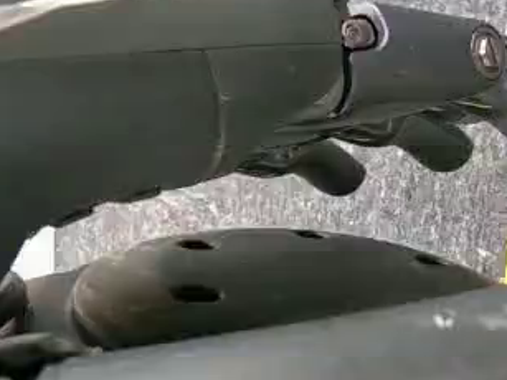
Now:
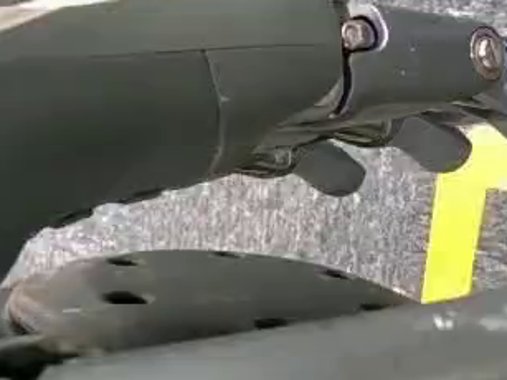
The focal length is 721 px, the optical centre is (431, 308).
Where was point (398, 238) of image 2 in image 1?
[485, 198]
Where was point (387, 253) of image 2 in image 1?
[473, 214]
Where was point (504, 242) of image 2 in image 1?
out of view
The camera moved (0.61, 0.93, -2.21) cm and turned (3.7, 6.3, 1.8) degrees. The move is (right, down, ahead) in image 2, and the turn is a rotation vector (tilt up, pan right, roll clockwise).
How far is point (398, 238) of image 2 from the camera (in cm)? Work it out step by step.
Same point in image 1: (485, 198)
Lens distortion: small
With the camera's turn undone = (485, 198) rotated by (-3.7, -6.3, -1.8) degrees = (403, 245)
Shift in y = 245 - 238 = 7 px, too small to triangulate
Estimated depth ~ 82.5 cm
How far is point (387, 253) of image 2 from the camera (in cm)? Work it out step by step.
Same point in image 1: (473, 214)
Lens distortion: small
With the camera's turn undone = (473, 214) rotated by (-3.7, -6.3, -1.8) degrees = (391, 261)
Shift in y = 261 - 253 = 8 px, too small to triangulate
Estimated depth ~ 83.6 cm
